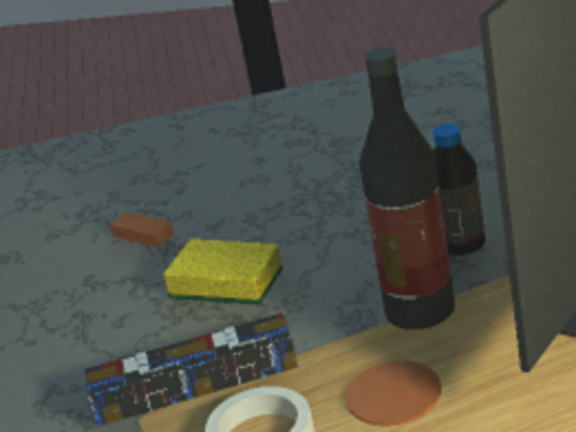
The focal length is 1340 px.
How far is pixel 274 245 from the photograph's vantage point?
1538 mm

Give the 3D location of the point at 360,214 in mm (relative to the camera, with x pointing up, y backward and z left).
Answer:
(1, -1628, -88)

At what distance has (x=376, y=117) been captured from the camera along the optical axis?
1.314 metres

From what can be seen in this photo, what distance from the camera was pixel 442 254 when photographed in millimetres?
1380

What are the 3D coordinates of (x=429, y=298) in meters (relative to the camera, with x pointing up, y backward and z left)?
(-0.085, -1.390, -0.146)

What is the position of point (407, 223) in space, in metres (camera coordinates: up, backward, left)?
(-0.008, -1.341, -0.119)

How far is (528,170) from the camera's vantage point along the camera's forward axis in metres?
1.101

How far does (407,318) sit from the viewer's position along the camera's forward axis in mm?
1404

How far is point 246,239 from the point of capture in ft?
5.341

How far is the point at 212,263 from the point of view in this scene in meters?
1.530

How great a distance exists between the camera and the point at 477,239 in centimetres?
151.0

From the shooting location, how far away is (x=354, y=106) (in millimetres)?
1880

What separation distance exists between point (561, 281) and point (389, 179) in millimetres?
212
